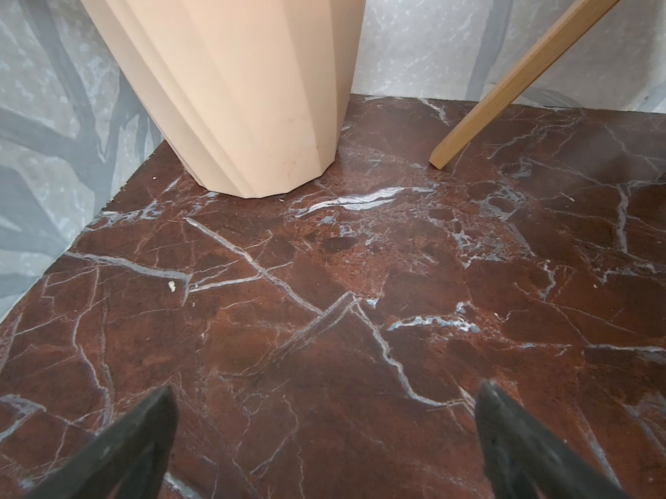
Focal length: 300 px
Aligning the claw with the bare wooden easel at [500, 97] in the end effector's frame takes 134 millimetres right and 70 millimetres up.
